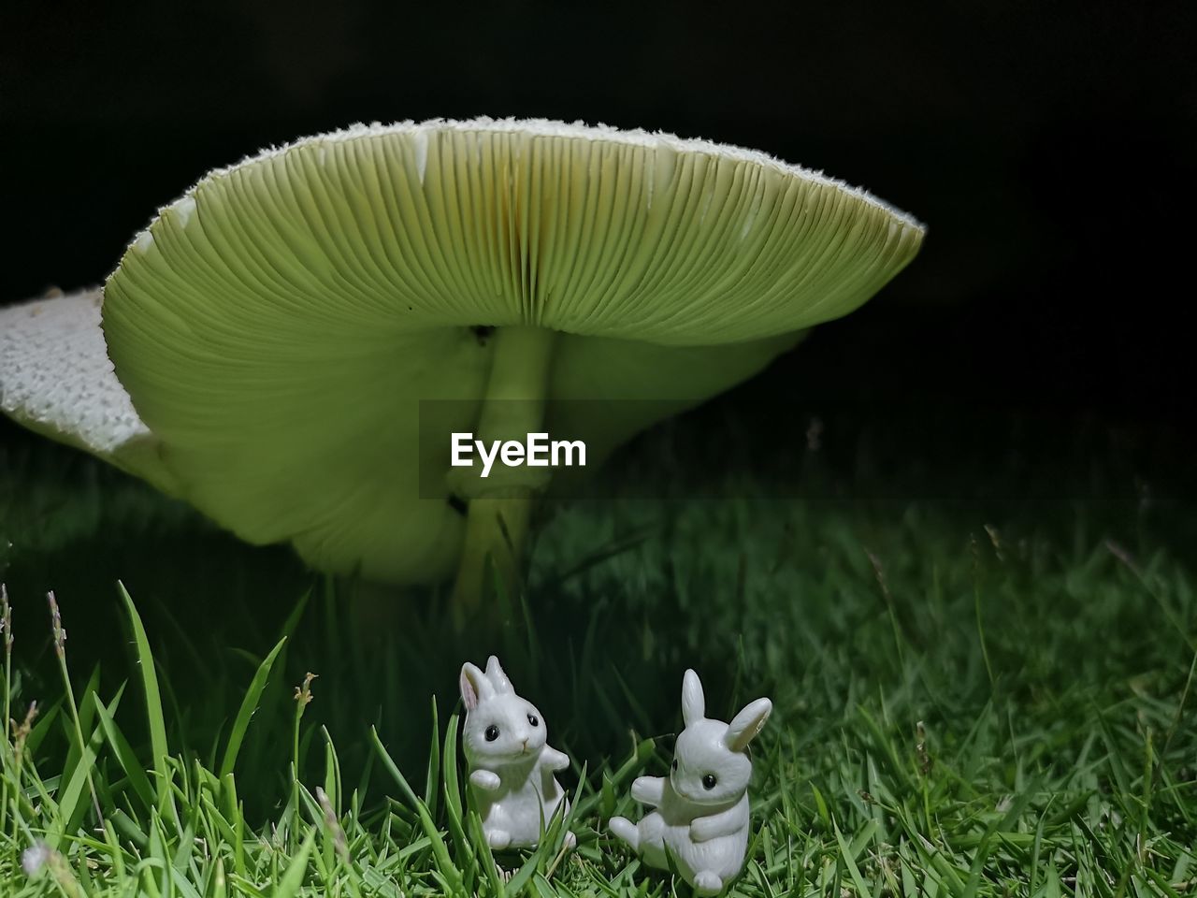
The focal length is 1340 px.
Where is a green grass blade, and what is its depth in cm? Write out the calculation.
Pixel: (150, 698)
Endpoints: (119, 581), (165, 806)
Apparent span = sqrt((165 - 119)^2 + (806 - 581)^2) = 230 px
Real span: about 3.9 cm
Depth = focal length * real span / apparent span = 1340 * 3.9 / 230 = 22.7 cm
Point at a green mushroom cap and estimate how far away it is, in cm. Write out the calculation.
Pixel: (407, 298)
Endpoints: (126, 388), (904, 214)
Apparent span = sqrt((904 - 126)^2 + (388 - 214)^2) = 797 px
Real span: about 14.1 cm
Depth = focal length * real span / apparent span = 1340 * 14.1 / 797 = 23.7 cm
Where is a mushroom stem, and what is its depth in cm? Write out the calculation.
Pixel: (505, 484)
Endpoints: (462, 620), (526, 325)
Apparent span = sqrt((526 - 462)^2 + (620 - 325)^2) = 302 px
Real span: about 6.3 cm
Depth = focal length * real span / apparent span = 1340 * 6.3 / 302 = 28.0 cm
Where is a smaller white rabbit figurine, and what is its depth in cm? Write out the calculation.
Pixel: (509, 760)
Endpoints: (490, 658), (533, 845)
Apparent span = sqrt((533 - 490)^2 + (845 - 658)^2) = 192 px
Real span: about 3.2 cm
Depth = focal length * real span / apparent span = 1340 * 3.2 / 192 = 22.3 cm
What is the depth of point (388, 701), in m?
0.256
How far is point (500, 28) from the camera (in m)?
0.345
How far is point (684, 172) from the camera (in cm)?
20.3
